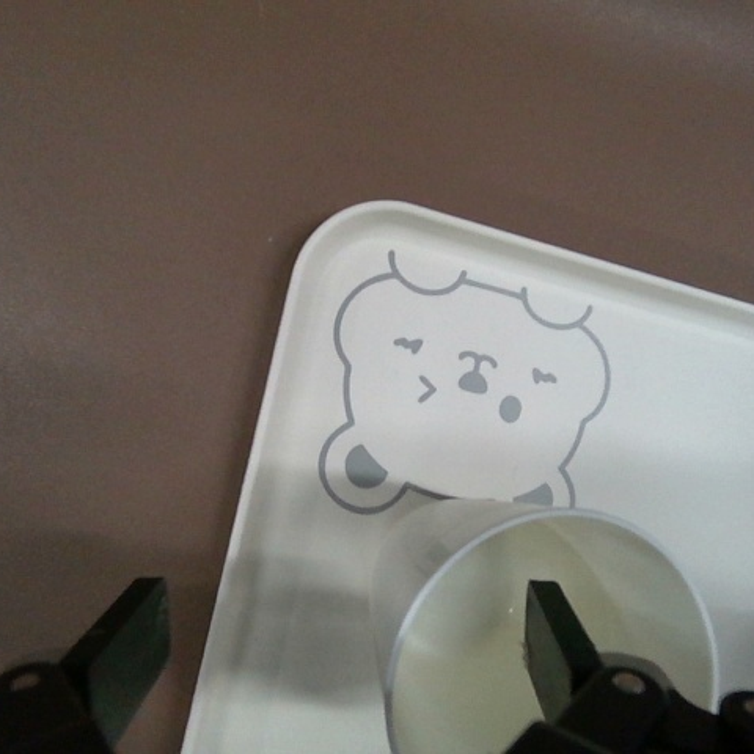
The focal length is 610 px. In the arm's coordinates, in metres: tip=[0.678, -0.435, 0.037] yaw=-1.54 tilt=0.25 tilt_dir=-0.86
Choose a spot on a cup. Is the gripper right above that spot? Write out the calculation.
Cup: at (434, 671)
Spot straight below the gripper: (346, 614)
Gap right in the image ≈ 0.033 m
Gap up in the image ≈ -0.032 m
Image right, in the arm's axes = (cos(yaw), sin(yaw)) = (cos(-1.54), sin(-1.54)) = (0.031, -1.000)
Image up, in the arm's axes = (-sin(yaw), cos(yaw)) = (1.000, 0.031)
Move = gap right × image right + gap up × image up = 0.033 × (0.031, -1.000) + (-0.032) × (1.000, 0.031) = (-0.031, -0.034) m
New position = tip + move = (0.678, -0.435) + (-0.031, -0.034) = (0.647, -0.469) m
Length of the move = √((-0.031)² + (-0.034)²) = 0.046 m
Lined up (within 0.02 m)? 0.046 ≥ 0.02, so no
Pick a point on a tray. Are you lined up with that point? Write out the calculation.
Tray: at (459, 360)
Spot straight below the gripper: (346, 614)
Gap right in the image ≈ 0.046 m
Gap up in the image ≈ 0.073 m
Image right, in the arm's axes = (cos(yaw), sin(yaw)) = (cos(-1.54), sin(-1.54)) = (0.031, -1.000)
Image up, in the arm's axes = (-sin(yaw), cos(yaw)) = (1.000, 0.031)
Move = gap right × image right + gap up × image up = 0.046 × (0.031, -1.000) + 0.073 × (1.000, 0.031) = (0.074, -0.044) m
New position = tip + move = (0.678, -0.435) + (0.074, -0.044) = (0.752, -0.479) m
Length of the move = √(0.074² + (-0.044)²) = 0.086 m
Lined up (within 0.02 m)? 0.086 ≥ 0.02, so no
